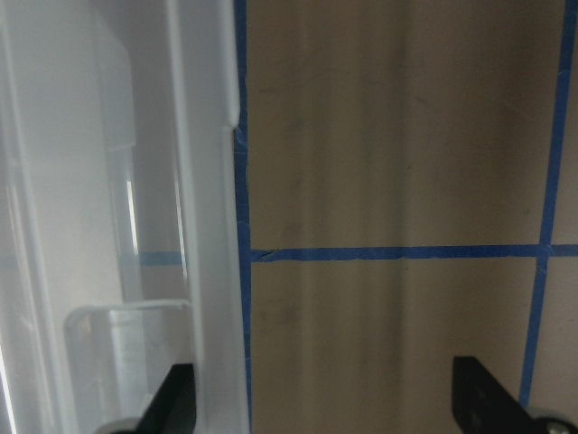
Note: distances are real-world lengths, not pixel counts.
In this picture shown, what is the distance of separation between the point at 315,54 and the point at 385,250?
152 millimetres

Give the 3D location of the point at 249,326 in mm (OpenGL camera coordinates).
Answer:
(-32, -85, -327)

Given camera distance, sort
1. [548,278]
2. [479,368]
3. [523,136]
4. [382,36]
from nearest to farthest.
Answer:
[479,368] → [382,36] → [523,136] → [548,278]

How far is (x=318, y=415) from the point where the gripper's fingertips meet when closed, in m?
0.215

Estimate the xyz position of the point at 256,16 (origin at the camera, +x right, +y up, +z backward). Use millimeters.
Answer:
(-23, 135, -284)

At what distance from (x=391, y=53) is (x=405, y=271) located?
162mm

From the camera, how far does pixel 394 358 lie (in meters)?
0.342

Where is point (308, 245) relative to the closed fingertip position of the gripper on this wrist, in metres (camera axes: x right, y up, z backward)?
(0.001, 0.036, -0.158)

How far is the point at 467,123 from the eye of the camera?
30.9 cm

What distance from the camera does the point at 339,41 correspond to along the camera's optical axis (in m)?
0.291

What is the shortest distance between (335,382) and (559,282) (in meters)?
0.199

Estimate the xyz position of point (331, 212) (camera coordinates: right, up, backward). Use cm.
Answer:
(3.1, 0.3, -31.4)

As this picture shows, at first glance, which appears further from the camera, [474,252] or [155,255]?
[474,252]

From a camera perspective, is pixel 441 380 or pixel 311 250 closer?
pixel 311 250

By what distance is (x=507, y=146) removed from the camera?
1.032 ft

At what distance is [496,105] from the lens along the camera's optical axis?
30.8 centimetres

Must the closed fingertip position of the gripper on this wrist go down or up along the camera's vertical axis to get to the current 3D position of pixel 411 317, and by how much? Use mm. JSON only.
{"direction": "down", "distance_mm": 23}

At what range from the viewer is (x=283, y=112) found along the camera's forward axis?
0.977 ft

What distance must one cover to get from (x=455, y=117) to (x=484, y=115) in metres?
0.022

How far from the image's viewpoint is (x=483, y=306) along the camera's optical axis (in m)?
0.339

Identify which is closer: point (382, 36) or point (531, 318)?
point (382, 36)

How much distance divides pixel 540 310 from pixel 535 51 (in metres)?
0.203

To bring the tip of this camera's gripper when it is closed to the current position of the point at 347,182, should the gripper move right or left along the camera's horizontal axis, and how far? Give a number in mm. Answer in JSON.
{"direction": "right", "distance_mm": 30}

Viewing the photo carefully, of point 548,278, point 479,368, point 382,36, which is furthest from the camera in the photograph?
point 548,278

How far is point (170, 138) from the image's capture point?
0.295 metres

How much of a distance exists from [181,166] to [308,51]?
12.0 cm

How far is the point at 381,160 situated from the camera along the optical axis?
31.0 centimetres
